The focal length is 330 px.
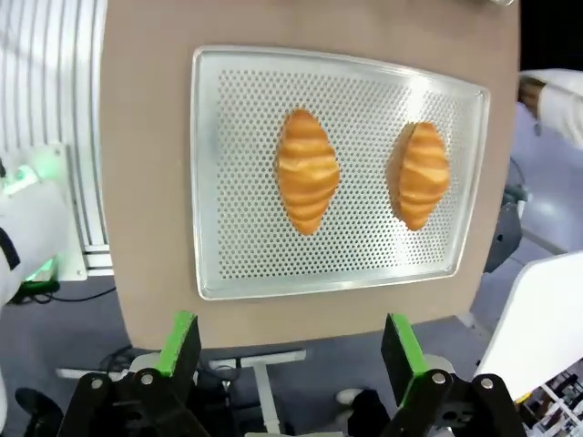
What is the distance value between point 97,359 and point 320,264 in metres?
1.620

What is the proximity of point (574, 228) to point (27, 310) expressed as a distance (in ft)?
12.227

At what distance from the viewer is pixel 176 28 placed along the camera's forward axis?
30.2 centimetres

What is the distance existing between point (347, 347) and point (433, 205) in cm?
153.8

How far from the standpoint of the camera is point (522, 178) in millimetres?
1621

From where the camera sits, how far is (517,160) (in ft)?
5.145

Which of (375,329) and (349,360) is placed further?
(349,360)

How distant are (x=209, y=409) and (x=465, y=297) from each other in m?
1.620

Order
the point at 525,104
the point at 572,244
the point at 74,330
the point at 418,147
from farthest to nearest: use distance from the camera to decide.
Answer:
the point at 572,244, the point at 74,330, the point at 525,104, the point at 418,147

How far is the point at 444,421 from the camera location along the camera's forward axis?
3.08 inches

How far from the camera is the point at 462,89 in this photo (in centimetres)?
39.8

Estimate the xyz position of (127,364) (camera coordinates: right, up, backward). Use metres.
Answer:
(-0.851, -0.722, -1.457)

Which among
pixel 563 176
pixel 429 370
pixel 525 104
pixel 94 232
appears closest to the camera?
pixel 429 370

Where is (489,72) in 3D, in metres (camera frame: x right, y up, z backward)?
(0.298, 0.231, -0.398)

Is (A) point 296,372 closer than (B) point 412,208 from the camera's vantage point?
No

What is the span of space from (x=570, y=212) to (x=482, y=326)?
1915 millimetres

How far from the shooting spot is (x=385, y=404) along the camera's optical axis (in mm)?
2070

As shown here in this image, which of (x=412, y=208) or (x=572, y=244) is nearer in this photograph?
(x=412, y=208)

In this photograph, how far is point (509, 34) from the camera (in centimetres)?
38.0

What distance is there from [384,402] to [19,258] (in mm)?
2355

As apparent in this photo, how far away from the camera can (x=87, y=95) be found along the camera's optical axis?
41.4 centimetres

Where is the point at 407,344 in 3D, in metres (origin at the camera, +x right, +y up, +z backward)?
(0.041, -0.042, -0.107)

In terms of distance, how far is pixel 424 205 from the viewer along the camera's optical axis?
1.322ft
